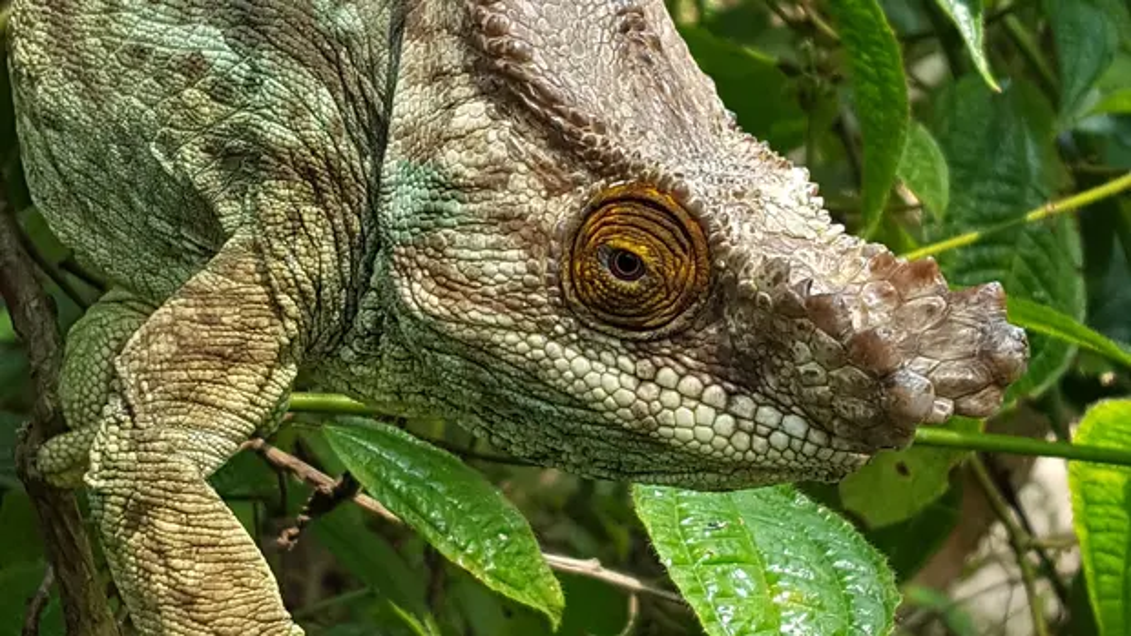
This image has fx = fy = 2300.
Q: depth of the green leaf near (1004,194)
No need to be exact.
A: Its depth is about 312 mm.
